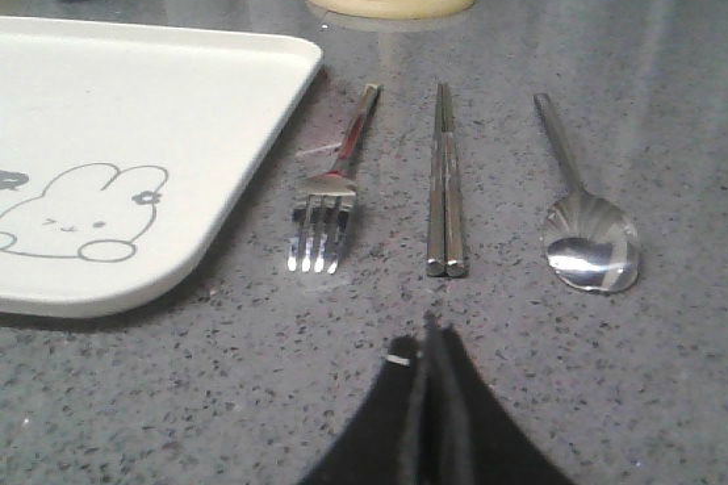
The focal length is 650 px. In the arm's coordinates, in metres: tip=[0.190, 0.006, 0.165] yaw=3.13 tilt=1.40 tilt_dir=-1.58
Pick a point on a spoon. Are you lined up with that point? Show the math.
Spoon: at (585, 214)
Spot straight below the gripper: below the image
Gap right in the image ≈ 0.064 m
Gap up in the image ≈ 0.142 m
Image right, in the arm's axes = (cos(yaw), sin(yaw)) = (cos(3.13), sin(3.13)) = (-1.000, 0.012)
Image up, in the arm's axes = (-sin(yaw), cos(yaw)) = (-0.012, -1.000)
Move = gap right × image right + gap up × image up = 0.064 × (-1.000, 0.012) + 0.142 × (-0.012, -1.000) = (-0.066, -0.141) m
New position = tip + move = (0.190, 0.006) + (-0.066, -0.141) = (0.124, -0.135) m
Length of the move = √((-0.066)² + (-0.141)²) = 0.156 m
Lined up (within 0.02 m)? 0.156 ≥ 0.02, so no
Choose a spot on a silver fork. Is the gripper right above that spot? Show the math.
Silver fork: at (327, 189)
Spot straight below the gripper: below the image
Gap right in the image ≈ -0.040 m
Gap up in the image ≈ 0.144 m
Image right, in the arm's axes = (cos(yaw), sin(yaw)) = (cos(3.13), sin(3.13)) = (-1.000, 0.012)
Image up, in the arm's axes = (-sin(yaw), cos(yaw)) = (-0.012, -1.000)
Move = gap right × image right + gap up × image up = -0.040 × (-1.000, 0.012) + 0.144 × (-0.012, -1.000) = (0.038, -0.144) m
New position = tip + move = (0.190, 0.006) + (0.038, -0.144) = (0.228, -0.138) m
Length of the move = √(0.038² + (-0.144)²) = 0.149 m
Lined up (within 0.02 m)? 0.149 ≥ 0.02, so no
